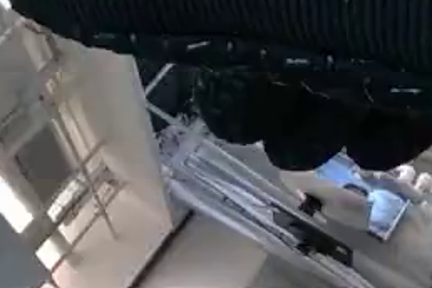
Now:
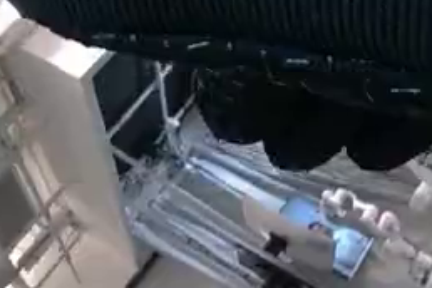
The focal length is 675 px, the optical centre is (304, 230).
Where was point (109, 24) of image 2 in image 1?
on the gripper
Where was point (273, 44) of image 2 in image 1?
on the gripper
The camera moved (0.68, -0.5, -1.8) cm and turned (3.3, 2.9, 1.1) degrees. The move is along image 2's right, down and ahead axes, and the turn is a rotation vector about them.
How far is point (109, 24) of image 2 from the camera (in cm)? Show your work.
Match in image 1: it moves with the camera, so can't triangulate
Depth ≈ 8.8 cm
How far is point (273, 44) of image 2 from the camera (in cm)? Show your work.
Match in image 1: it moves with the camera, so can't triangulate
Depth ≈ 8.2 cm
